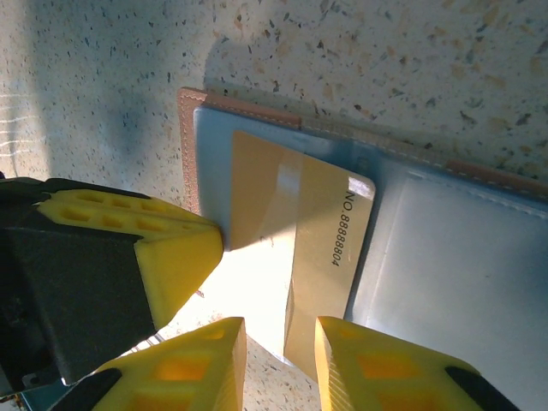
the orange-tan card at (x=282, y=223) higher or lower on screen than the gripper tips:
higher
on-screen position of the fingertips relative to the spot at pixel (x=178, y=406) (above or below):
above
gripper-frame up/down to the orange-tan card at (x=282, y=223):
0.6 inches up
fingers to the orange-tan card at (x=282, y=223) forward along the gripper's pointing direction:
1.3 inches
